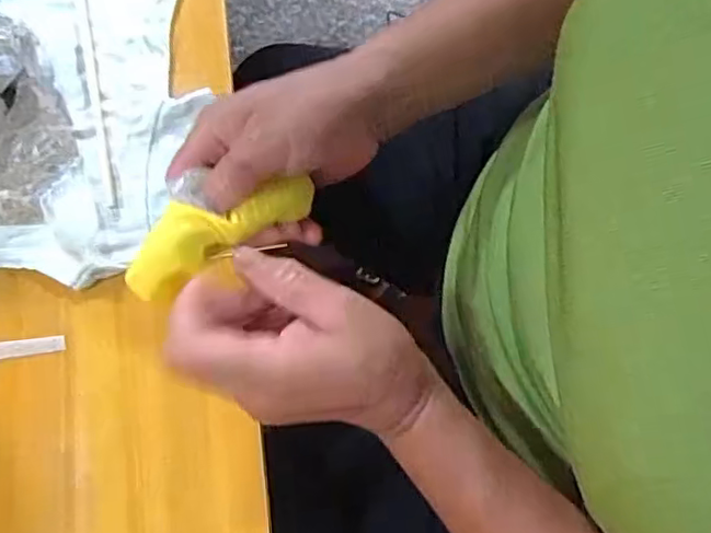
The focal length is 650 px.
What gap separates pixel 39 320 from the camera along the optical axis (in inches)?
15.67

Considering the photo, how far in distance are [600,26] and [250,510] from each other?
0.302m

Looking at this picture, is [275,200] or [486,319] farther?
[486,319]

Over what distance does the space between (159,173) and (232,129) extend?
0.114m

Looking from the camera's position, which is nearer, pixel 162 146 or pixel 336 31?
pixel 162 146

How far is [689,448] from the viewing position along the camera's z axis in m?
0.188

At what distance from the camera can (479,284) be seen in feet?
1.257

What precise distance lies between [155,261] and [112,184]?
0.436ft

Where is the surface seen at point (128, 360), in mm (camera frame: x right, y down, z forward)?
(-137, 57, 393)

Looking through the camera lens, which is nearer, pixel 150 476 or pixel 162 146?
pixel 150 476

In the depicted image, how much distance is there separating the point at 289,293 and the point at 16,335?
0.208 metres

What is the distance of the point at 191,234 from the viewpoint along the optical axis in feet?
1.032

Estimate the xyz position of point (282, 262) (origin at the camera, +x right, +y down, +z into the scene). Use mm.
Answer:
(-34, -2, 300)

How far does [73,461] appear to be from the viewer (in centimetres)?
38.3

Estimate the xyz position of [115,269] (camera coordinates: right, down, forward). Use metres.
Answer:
(-0.148, 0.002, 0.401)

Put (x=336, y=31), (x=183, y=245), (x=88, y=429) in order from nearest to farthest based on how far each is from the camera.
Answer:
(x=183, y=245), (x=88, y=429), (x=336, y=31)

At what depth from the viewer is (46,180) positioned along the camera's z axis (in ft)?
1.342

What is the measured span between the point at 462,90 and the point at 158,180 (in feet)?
0.661

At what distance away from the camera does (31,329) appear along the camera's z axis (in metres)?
0.397

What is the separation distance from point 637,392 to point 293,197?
0.199 meters

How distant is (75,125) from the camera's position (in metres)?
0.428

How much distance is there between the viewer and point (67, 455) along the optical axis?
385 millimetres

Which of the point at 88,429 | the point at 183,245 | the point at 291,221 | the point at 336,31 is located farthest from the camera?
the point at 336,31
